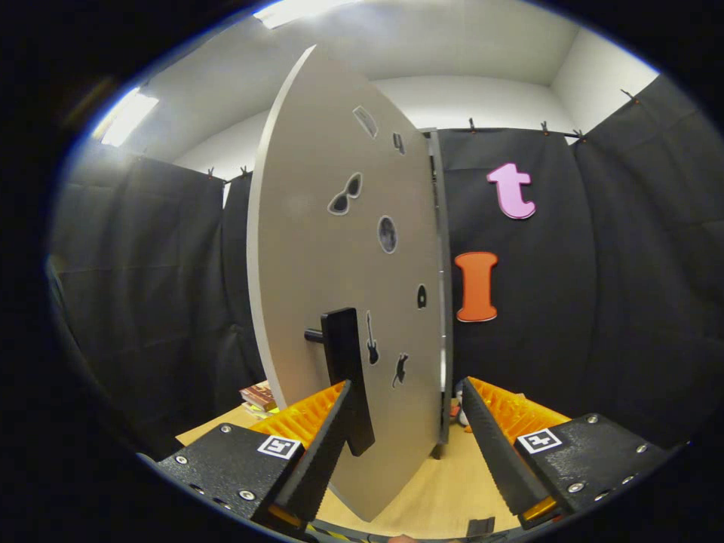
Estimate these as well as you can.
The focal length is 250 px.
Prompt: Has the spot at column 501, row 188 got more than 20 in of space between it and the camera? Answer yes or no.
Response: Yes

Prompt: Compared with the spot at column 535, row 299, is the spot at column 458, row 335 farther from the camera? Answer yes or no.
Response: Yes

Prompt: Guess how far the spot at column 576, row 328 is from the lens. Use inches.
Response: 25 in

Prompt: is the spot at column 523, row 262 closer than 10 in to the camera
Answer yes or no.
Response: No

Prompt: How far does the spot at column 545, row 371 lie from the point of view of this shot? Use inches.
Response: 26 in

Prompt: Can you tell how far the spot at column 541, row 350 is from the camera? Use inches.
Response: 27 in

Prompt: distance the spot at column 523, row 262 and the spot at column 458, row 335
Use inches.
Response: 16 in

